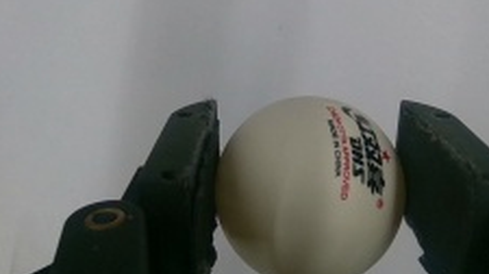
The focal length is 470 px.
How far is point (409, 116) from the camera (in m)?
0.093
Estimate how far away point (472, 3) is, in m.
0.272
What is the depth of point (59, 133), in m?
0.337
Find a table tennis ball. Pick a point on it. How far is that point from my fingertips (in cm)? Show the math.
Where the fingertips would meet: pixel (307, 140), depth: about 11.4 cm
Table tennis ball: pixel (309, 185), depth: about 7.5 cm
Forward = object depth - fingertip depth = 7.5 - 11.4 = -3.9 cm
Right of the fingertips: about -0.3 cm
Down from the fingertips: about 0.5 cm
Distance = sqrt(forward^2 + right^2 + down^2) = sqrt((-3.9)^2 + (-0.3)^2 + 0.5^2) = 3.9 cm
